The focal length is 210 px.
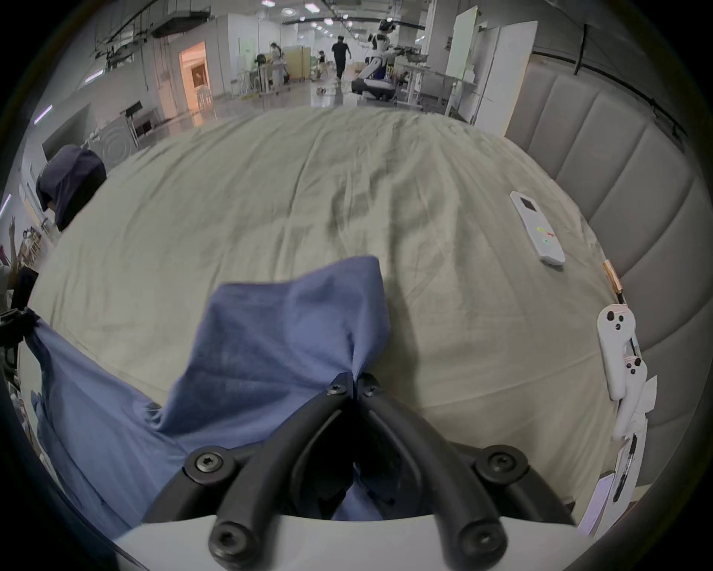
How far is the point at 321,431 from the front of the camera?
63mm

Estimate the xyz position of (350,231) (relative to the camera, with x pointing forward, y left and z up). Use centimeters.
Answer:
(19.7, 0.6, 5.2)

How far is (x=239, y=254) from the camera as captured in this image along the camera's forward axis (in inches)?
6.99

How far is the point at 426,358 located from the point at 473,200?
225mm

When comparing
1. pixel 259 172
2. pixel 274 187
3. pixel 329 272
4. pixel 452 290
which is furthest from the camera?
pixel 259 172

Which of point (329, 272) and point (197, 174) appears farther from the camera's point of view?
point (197, 174)

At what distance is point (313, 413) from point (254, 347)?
8.2 centimetres

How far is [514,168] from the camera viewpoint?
1.129ft

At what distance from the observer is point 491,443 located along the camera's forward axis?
0.346 feet

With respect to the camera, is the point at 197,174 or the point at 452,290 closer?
the point at 452,290

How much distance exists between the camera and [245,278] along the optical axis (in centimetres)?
16.5

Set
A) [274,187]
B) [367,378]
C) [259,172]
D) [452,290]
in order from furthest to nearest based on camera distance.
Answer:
[259,172] → [274,187] → [452,290] → [367,378]

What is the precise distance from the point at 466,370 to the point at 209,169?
446 millimetres

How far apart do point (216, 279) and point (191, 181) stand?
239 mm

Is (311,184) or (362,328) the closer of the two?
(362,328)

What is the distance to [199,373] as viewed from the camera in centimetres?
11.3

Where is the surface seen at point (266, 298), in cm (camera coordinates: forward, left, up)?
(14.7, 6.7, -0.9)

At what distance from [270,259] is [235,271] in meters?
0.035

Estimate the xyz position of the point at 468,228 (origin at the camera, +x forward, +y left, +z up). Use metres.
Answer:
(0.212, -0.127, 0.065)

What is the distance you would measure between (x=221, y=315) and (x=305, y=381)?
0.253 ft

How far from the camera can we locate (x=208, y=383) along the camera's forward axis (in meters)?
0.113

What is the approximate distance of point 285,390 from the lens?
0.403 feet

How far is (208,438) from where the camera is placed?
95 millimetres
